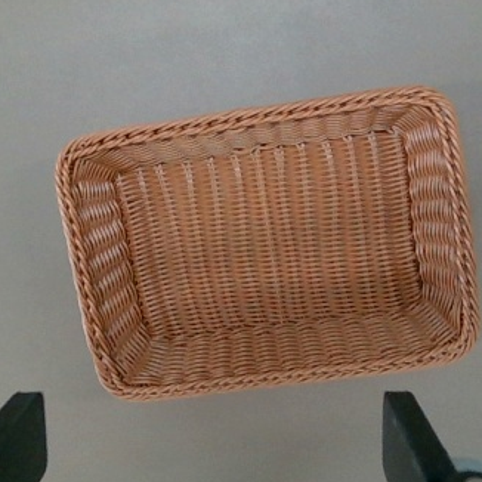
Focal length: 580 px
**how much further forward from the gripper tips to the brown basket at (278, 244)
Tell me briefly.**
Around 38.2cm forward.

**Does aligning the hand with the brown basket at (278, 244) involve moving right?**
Yes

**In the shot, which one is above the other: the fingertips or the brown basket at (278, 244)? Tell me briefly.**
The brown basket at (278, 244) appears above the fingertips in the shot.

